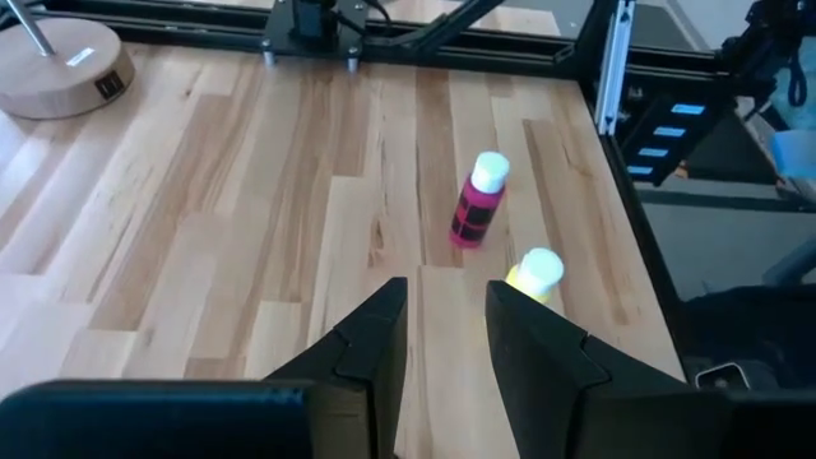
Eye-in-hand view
fingertip approach offset of the yellow paint pot at [536, 270]: 0.151 m
depth at the magenta paint pot at [481, 205]: 0.341 m
the magenta paint pot at [481, 205] lateral offset from the gripper axis: right: 0.047 m
the yellow paint pot at [536, 270] L/R of the fingertips: right
